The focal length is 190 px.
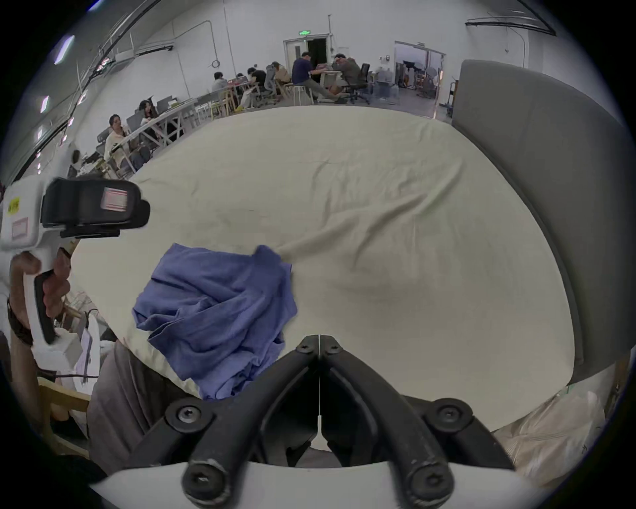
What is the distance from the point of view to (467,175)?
0.434 metres

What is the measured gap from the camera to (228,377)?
0.584 feet

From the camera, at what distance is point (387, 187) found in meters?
0.390

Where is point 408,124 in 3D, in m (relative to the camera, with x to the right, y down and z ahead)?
(0.449, -0.644, 0.718)

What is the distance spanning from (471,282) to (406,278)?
0.404 ft

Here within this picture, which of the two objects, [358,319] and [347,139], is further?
[347,139]

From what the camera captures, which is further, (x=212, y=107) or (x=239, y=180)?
(x=212, y=107)

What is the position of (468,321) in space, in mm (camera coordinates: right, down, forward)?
(220, 98, 206)

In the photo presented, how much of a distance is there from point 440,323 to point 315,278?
19.1cm

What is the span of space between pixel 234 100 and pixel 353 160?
5139mm

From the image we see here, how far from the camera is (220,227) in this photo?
34.8 cm

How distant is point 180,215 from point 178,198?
103 millimetres

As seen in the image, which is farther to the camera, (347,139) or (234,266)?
(347,139)

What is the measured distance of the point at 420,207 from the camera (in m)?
0.344

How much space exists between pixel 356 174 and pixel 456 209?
9.80 inches

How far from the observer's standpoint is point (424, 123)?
76.4 centimetres

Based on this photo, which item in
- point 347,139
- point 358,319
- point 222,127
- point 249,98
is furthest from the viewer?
point 249,98

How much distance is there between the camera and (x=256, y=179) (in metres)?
0.439

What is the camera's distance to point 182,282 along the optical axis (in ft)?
0.801

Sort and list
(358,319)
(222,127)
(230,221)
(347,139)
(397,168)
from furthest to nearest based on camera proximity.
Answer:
(222,127) → (347,139) → (397,168) → (230,221) → (358,319)

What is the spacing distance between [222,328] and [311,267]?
0.154m

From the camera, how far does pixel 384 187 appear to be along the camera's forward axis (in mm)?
389

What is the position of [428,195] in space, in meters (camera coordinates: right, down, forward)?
(0.252, -0.136, 0.369)
